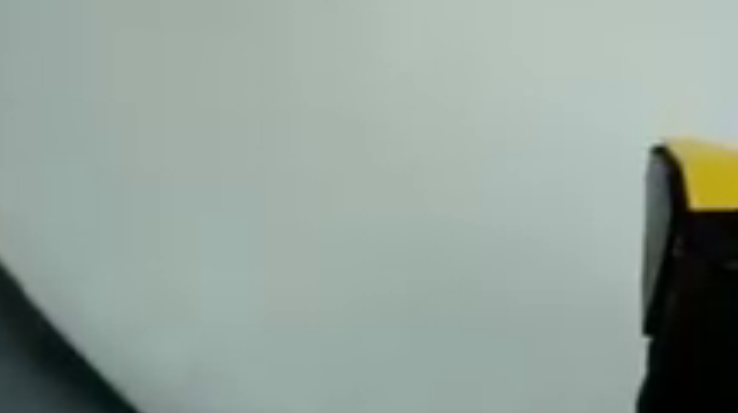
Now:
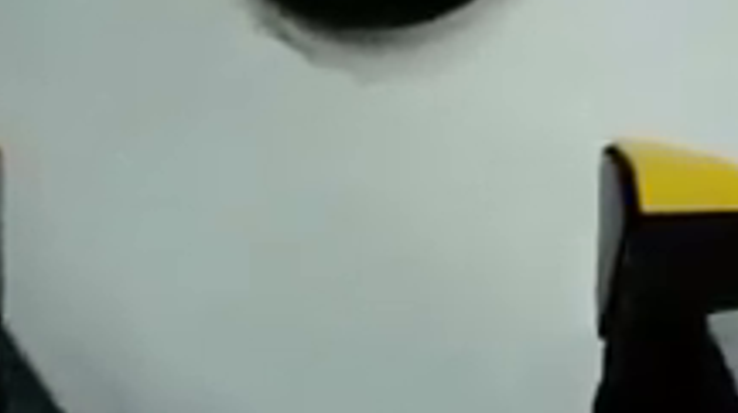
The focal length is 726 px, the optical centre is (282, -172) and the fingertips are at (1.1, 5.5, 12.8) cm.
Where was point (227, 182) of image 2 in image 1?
[184, 75]
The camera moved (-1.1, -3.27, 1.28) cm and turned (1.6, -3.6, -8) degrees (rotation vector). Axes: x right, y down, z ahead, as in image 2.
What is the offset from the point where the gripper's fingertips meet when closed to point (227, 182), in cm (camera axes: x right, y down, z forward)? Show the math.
In image 1: (184, 75)
Lens distortion: too large to triangulate
Depth ~ 22.3 cm
Right of the camera ~ -1.9 cm
Down from the camera ~ 12.0 cm
Offset = (right, down, depth) - fingertips = (-1.9, 12.0, 22.3) - (1.1, 5.5, 12.8) = (-3.0, 6.5, 9.5) cm
Between the fingers? no
